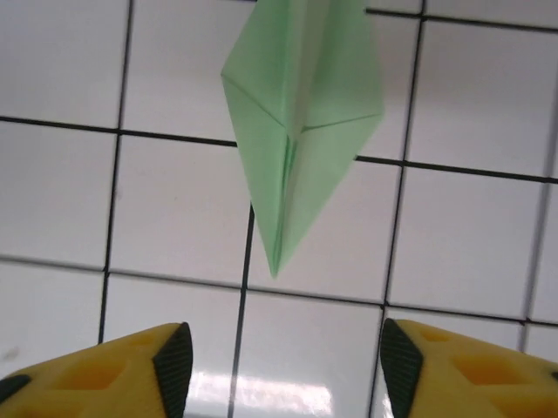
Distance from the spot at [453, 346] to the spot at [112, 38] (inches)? Approximately 10.6 in
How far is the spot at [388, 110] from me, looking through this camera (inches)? Approximately 9.3 in
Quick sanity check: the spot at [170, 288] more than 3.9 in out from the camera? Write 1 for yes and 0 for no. 1
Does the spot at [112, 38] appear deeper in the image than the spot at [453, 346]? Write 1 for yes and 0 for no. 1
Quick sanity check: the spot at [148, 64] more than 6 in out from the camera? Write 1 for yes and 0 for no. 1
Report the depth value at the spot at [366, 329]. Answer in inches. Approximately 9.6 in
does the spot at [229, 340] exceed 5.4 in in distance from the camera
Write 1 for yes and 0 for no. 1
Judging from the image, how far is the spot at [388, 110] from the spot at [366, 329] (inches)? Approximately 6.1 in
